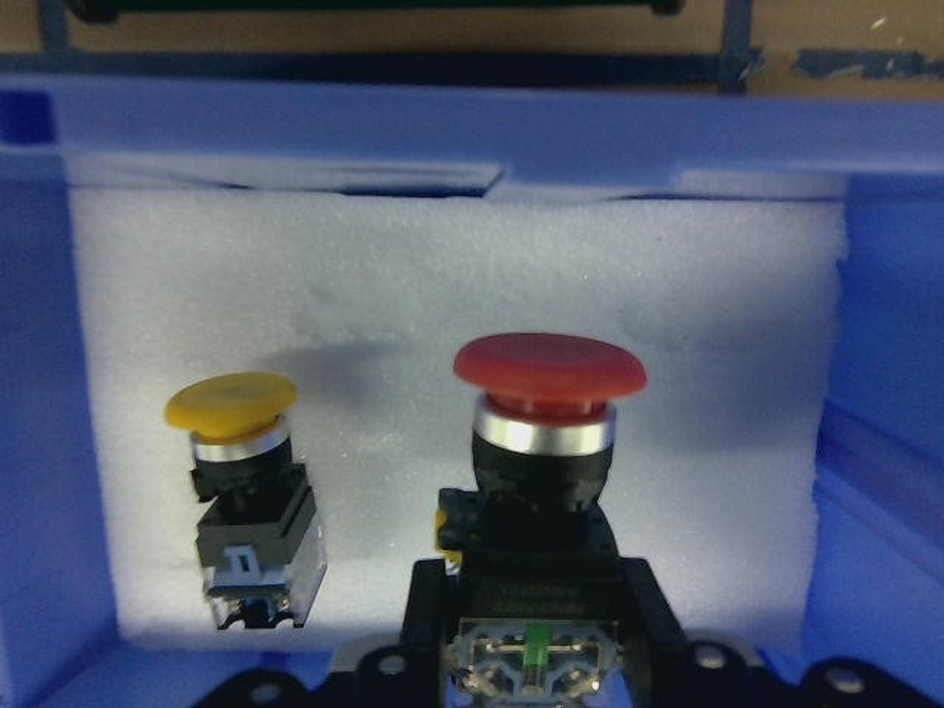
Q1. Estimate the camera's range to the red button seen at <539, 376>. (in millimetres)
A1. 141 millimetres

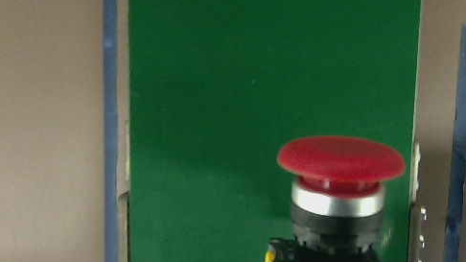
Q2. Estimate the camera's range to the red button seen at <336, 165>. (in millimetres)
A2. 135 millimetres

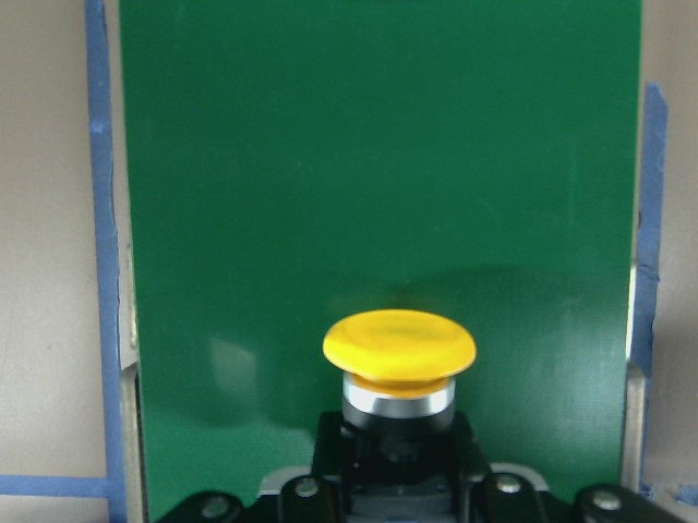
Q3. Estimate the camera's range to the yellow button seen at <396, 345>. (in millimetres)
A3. 134 millimetres

